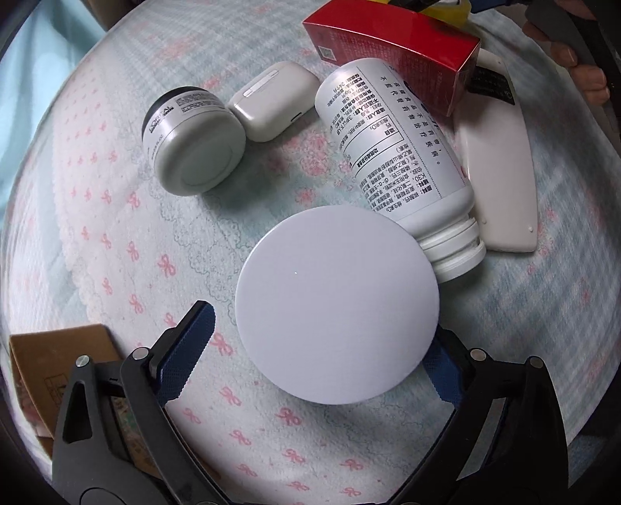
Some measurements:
Give me the depth of the red box at (392, 43).
a) 0.177 m
b) 0.081 m
c) 0.387 m
d) 0.848 m
Answer: b)
Give me the depth of the white earbud case at (276, 99).
a) 0.181 m
b) 0.123 m
Answer: b)
Give me the depth of the white pill bottle at (392, 155).
a) 0.083 m
b) 0.041 m
c) 0.010 m
d) 0.020 m
Answer: a)
Give me the depth of the small grey jar at (194, 140).
a) 0.098 m
b) 0.048 m
Answer: a)
Give me the depth of the round white-lidded jar at (337, 304).
a) 0.107 m
b) 0.072 m
c) 0.237 m
d) 0.159 m
Answer: b)
